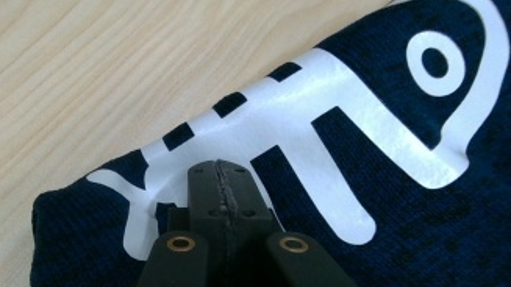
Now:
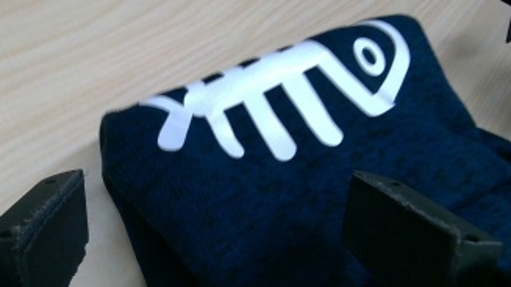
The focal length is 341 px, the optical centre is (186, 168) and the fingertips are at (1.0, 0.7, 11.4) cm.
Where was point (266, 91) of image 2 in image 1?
[254, 157]
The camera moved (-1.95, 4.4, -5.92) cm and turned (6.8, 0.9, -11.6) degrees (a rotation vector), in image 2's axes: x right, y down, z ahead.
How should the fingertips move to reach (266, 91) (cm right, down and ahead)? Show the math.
Match in image 1: (254, 157)
Lens distortion: small
Corrected for the turn = (254, 157) rotated by (-6.8, -0.9, 11.6) degrees = (246, 211)
Shift in y = 211 − 91 = 120 px
Pixels from centre = 211 − 168 = 43 px
Depth = (focal length × move down − pixels from centre × move ahead) / shift = (341 × 4.4 − 43 × (-5.92)) / 120 = (1500.4 − (-254.56)) / 120 = 1754.96 / 120 = 14.6 cm
Right of the camera = (x − centre x) × depth / focal length = (266 − 186) × 14.6 / 341 = 3.4 cm
Down from the camera = (y − centre y) × depth / focal length = (91 − 168) × 14.6 / 341 = -3.3 cm
From the fingertips = (right, down, depth) − fingertips = (3.4, -3.3, 14.6) − (1.0, 0.7, 11.4) = (2.4, -4.0, 3.2) cm
Between the fingers? no
